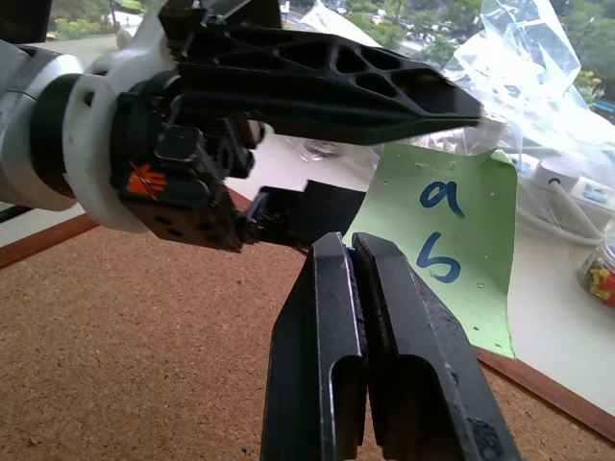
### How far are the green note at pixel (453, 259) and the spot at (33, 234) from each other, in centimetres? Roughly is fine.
The distance is about 28 cm.

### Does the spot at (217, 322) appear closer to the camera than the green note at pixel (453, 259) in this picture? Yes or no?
No

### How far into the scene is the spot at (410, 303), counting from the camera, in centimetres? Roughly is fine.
7 cm.

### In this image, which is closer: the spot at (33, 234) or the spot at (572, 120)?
Pretty sure it's the spot at (33, 234).

